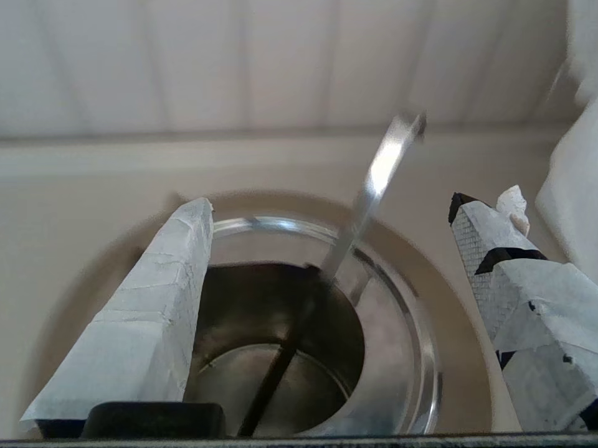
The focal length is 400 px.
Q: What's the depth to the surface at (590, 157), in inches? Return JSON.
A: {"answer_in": 9.6}
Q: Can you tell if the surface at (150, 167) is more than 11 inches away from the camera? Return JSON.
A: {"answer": true}
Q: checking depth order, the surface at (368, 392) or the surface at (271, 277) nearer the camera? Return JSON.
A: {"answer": "surface at (368, 392)"}
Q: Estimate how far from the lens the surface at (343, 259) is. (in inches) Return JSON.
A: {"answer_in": 13.1}
